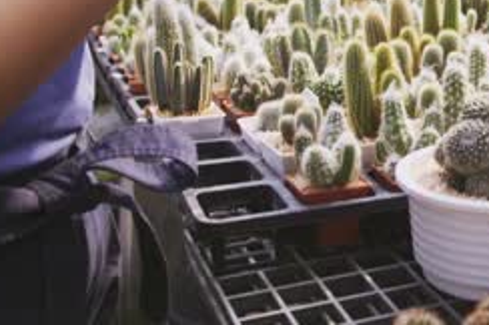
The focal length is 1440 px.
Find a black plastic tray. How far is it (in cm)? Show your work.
Location: (261, 197)
Edge pixels: (183, 193), (401, 211)
Size in the image = sqrt((401 - 183)^2 + (211 - 193)^2) = 219 px
True size: about 19.8 cm
Depth = focal length * true size / size in the image = 1440 * 19.8 / 219 = 130.2 cm
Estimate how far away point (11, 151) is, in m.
1.024
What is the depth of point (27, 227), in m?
1.030
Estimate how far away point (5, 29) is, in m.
0.851
